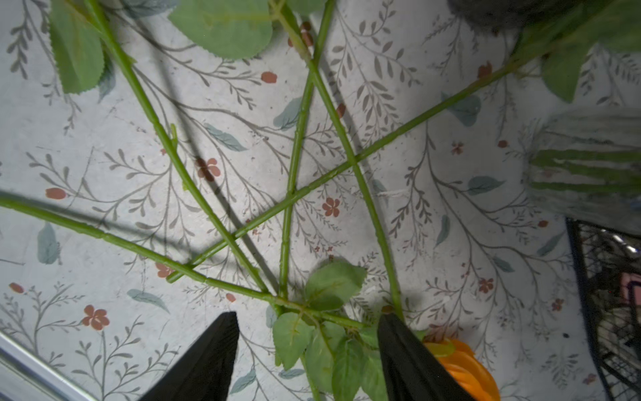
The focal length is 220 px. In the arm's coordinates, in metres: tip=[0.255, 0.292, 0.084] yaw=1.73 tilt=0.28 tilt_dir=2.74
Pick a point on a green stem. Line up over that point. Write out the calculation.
Green stem: at (303, 114)
Where the gripper would land: (297, 243)
Error right in the image ≈ 0.005 m
Error up in the image ≈ 0.086 m
Image right, in the arm's axes = (cos(yaw), sin(yaw)) = (cos(1.73), sin(1.73)) = (-0.159, 0.987)
Image up, in the arm's axes = (-sin(yaw), cos(yaw)) = (-0.987, -0.159)
Move = error right · image right + error up · image up = 0.005 · (-0.159, 0.987) + 0.086 · (-0.987, -0.159) = (-0.086, -0.009) m
Goal = tip + move = (0.255, 0.292) + (-0.086, -0.009) = (0.169, 0.283) m
Distance to move = √((-0.086)² + (-0.009)²) = 0.086 m
Lined up already (within 0.02 m)? 0.086 ≥ 0.02, so no
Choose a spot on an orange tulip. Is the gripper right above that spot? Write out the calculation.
Orange tulip: at (452, 353)
Where the gripper would land: (297, 243)
Error right in the image ≈ 0.125 m
Error up in the image ≈ -0.087 m
Image right, in the arm's axes = (cos(yaw), sin(yaw)) = (cos(1.73), sin(1.73)) = (-0.159, 0.987)
Image up, in the arm's axes = (-sin(yaw), cos(yaw)) = (-0.987, -0.159)
Move = error right · image right + error up · image up = 0.125 · (-0.159, 0.987) + (-0.087) · (-0.987, -0.159) = (0.066, 0.137) m
Goal = tip + move = (0.255, 0.292) + (0.066, 0.137) = (0.321, 0.429) m
Distance to move = √(0.066² + 0.137²) = 0.152 m
Lined up (within 0.02 m)? 0.152 ≥ 0.02, so no
